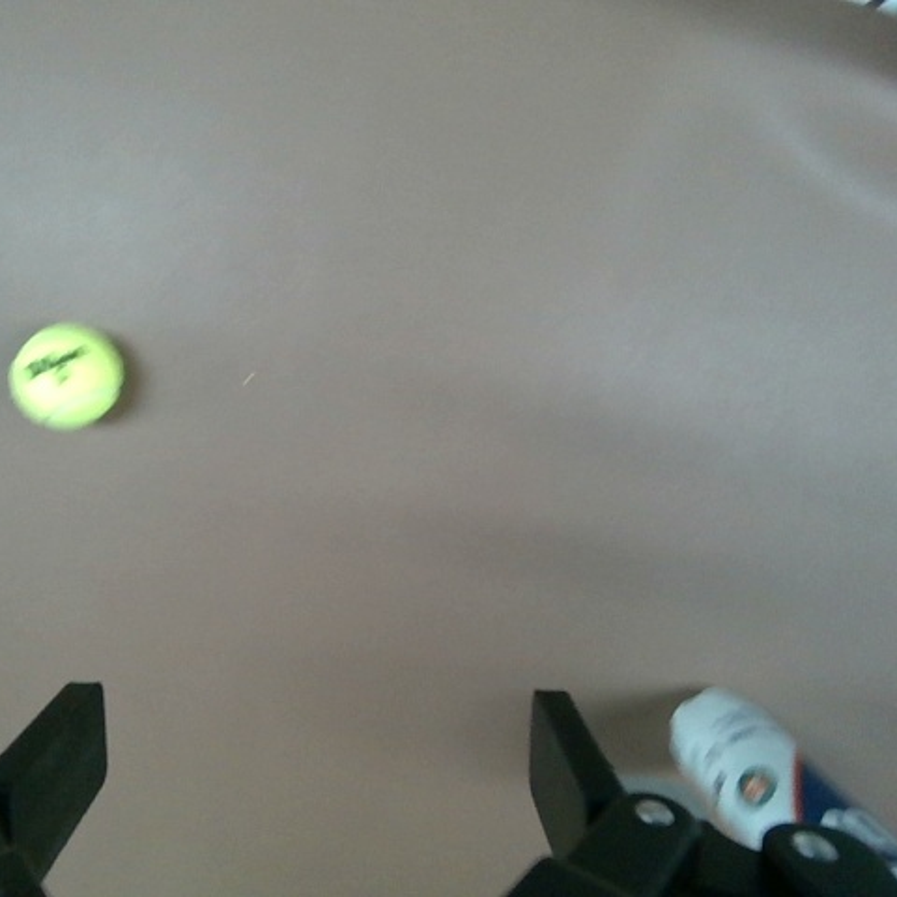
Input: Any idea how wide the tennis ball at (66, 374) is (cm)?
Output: 6.8
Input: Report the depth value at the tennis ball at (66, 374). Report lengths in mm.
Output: 474
